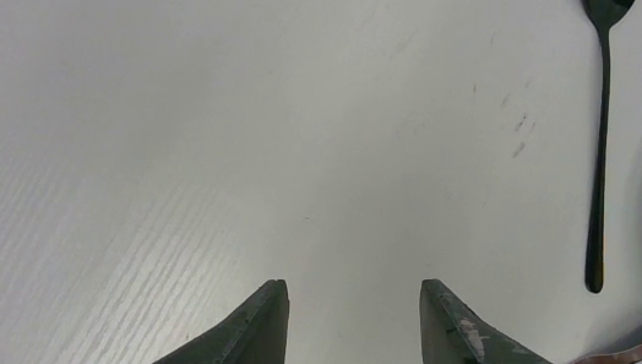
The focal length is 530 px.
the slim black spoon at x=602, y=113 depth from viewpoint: 303 millimetres
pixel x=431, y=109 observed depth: 293 millimetres
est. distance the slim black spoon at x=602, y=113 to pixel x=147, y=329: 278 millimetres
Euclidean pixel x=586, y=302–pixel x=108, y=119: 277 millimetres
